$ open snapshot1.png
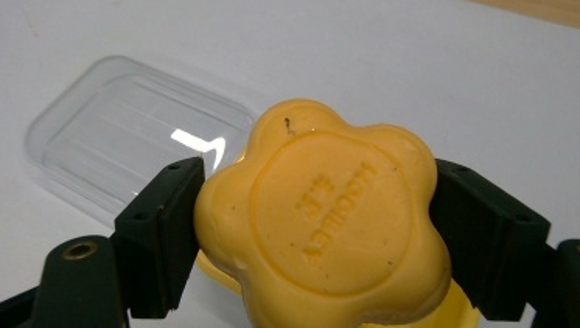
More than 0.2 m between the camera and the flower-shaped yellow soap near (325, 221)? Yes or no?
no
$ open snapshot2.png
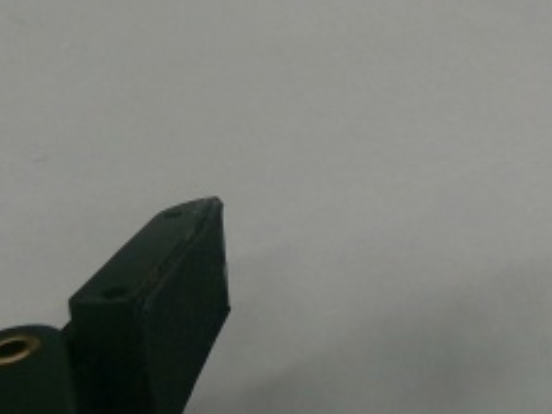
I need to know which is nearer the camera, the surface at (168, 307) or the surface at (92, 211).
the surface at (168, 307)
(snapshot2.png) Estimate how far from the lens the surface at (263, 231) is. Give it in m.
0.200 m
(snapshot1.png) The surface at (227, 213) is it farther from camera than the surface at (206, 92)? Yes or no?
no
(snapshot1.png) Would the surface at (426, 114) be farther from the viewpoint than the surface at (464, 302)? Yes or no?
yes
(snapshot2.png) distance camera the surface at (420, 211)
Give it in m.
0.204 m
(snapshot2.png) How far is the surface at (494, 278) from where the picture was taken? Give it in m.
0.183 m
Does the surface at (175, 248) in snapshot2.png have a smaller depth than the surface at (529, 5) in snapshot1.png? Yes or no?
yes
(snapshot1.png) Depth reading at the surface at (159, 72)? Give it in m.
0.251 m
